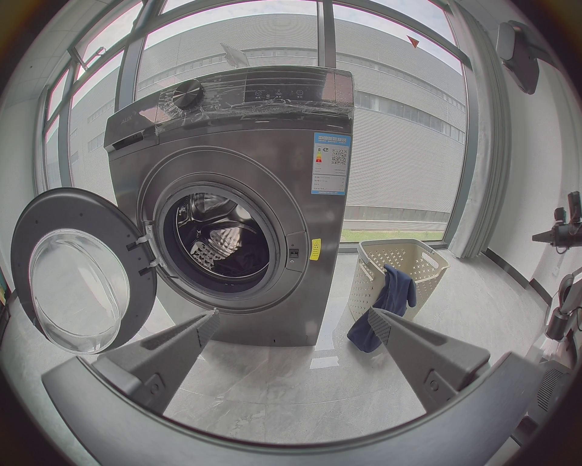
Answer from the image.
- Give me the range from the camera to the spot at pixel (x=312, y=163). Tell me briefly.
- 26.3 centimetres or so.
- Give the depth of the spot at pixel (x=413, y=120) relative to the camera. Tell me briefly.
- 84.4 centimetres from the camera.
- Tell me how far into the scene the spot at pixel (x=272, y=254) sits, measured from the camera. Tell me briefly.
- The spot at pixel (x=272, y=254) sits about 35.1 centimetres away.
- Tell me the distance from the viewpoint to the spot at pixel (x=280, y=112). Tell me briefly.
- The camera is 21.9 centimetres from the spot at pixel (x=280, y=112).
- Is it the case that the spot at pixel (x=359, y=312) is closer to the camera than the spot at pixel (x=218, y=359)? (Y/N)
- N
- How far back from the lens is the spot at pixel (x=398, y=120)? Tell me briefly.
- Its depth is about 85.8 centimetres.
